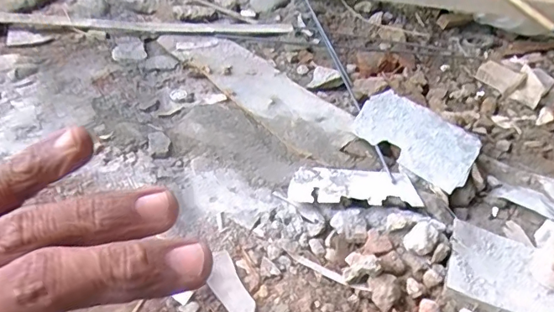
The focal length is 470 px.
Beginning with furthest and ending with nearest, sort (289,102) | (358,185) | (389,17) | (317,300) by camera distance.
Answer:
(389,17), (289,102), (358,185), (317,300)

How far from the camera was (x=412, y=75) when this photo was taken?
1.133 meters

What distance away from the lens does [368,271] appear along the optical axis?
2.248ft

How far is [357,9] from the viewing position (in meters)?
1.338

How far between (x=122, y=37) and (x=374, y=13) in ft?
2.263

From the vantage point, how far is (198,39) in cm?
122.8

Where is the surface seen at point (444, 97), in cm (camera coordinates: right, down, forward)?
(39.1, -13.6, 109.9)

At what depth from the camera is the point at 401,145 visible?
2.954ft

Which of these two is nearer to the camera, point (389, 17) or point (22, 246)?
point (22, 246)

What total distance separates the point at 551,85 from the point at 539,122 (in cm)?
15.5

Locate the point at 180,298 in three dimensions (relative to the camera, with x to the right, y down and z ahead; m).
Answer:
(-0.135, 0.199, 0.660)

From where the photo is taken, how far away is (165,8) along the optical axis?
4.364ft

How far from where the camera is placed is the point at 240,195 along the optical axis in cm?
80.7

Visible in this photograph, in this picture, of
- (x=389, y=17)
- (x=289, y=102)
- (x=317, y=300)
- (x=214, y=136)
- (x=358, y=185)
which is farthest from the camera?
(x=389, y=17)

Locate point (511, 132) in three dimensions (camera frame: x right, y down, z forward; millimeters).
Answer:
(503, -50, 1011)

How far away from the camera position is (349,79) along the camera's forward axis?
1.101 m

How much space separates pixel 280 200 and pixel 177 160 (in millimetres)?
207

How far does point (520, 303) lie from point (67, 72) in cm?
100.9

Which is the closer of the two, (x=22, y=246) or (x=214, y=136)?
(x=22, y=246)

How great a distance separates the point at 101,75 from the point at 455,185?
2.598 feet

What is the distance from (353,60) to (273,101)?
0.287 meters

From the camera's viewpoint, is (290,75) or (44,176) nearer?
(44,176)

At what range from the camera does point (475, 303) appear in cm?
68.8
